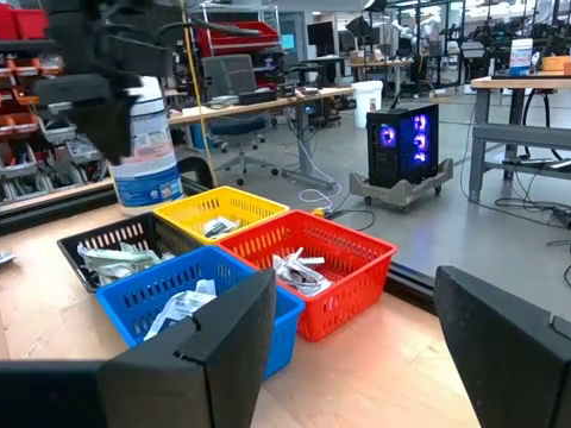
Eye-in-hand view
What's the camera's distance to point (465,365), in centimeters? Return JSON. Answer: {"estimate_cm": 8.4}
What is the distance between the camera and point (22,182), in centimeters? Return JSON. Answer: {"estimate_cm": 225.4}
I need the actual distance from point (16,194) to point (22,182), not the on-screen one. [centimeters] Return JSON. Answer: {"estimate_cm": 7.3}
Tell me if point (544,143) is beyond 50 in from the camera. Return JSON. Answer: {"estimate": true}
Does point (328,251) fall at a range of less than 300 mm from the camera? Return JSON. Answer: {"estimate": false}
